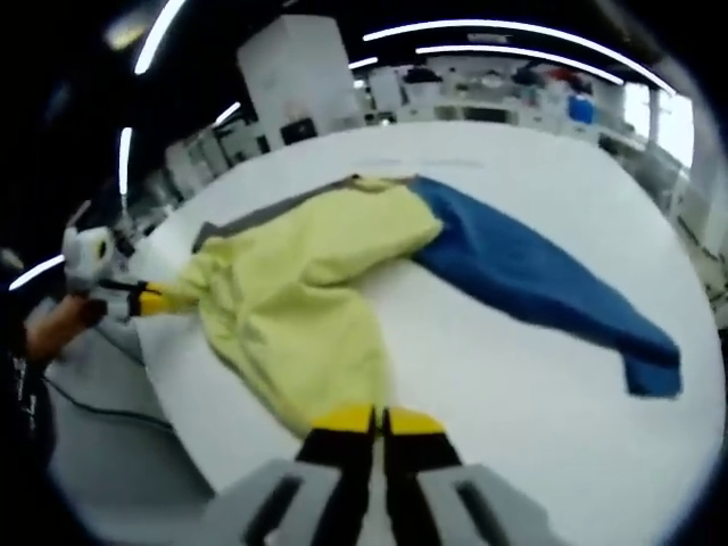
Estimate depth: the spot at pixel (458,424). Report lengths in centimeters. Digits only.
12.0
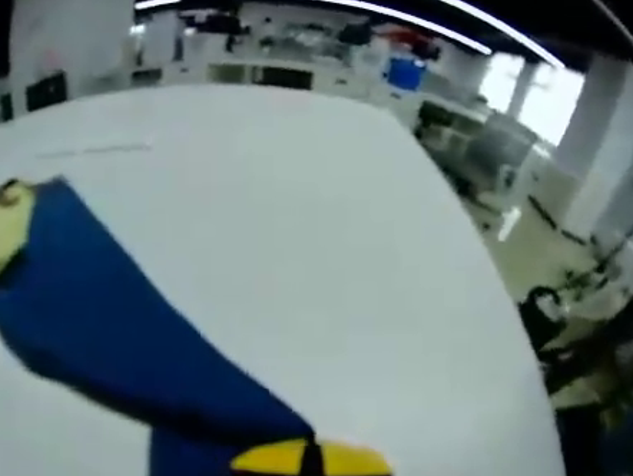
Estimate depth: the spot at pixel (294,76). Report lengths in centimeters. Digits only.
285.4
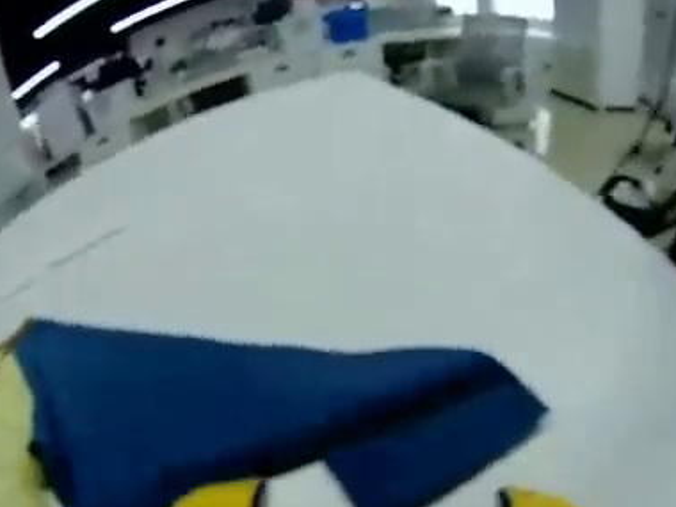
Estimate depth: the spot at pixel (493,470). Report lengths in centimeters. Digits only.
11.7
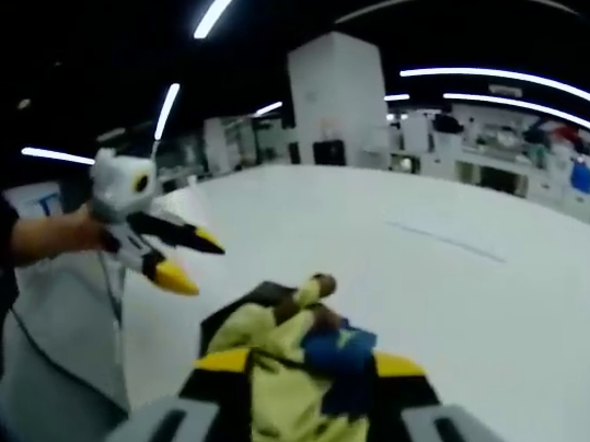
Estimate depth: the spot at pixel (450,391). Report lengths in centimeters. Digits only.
12.9
